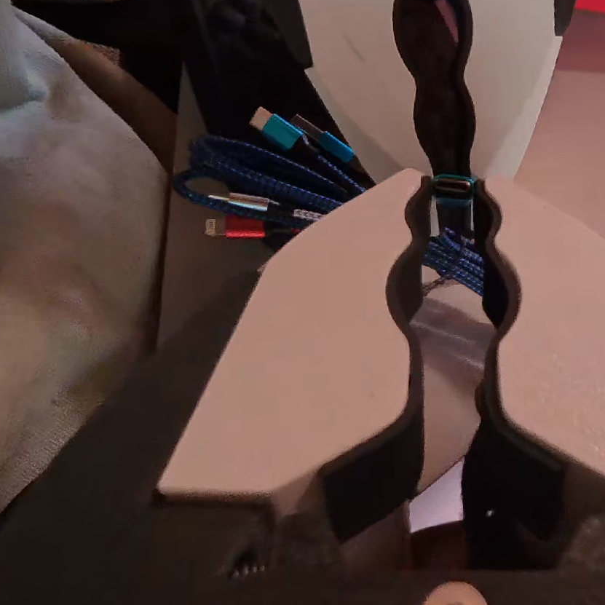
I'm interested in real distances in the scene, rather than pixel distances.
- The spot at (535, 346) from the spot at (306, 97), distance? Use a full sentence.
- The actual distance between the spot at (535, 346) and the spot at (306, 97) is close to 19.7cm.
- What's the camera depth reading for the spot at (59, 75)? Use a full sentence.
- The distance between the lens and the spot at (59, 75) is 26.0cm.
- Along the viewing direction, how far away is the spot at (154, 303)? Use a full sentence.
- The spot at (154, 303) has a depth from the camera of 23.7cm.
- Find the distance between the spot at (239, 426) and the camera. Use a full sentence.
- In camera coordinates, the spot at (239, 426) has a depth of 7.8cm.
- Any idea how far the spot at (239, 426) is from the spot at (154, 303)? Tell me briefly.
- Straight-line distance, the spot at (239, 426) to the spot at (154, 303): 16.6cm.
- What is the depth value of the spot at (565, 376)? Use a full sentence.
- From where the picture was taken, the spot at (565, 376) is about 7.3cm away.
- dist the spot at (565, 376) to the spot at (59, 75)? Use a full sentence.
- The estimated distance from the spot at (59, 75) to the spot at (565, 376) is 25.0cm.
